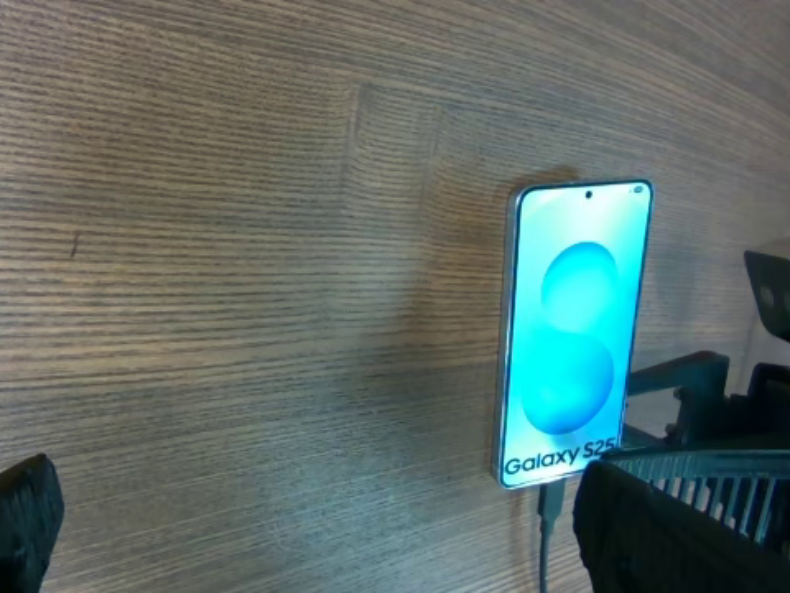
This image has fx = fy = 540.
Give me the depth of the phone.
237 millimeters

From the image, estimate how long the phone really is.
145 millimeters

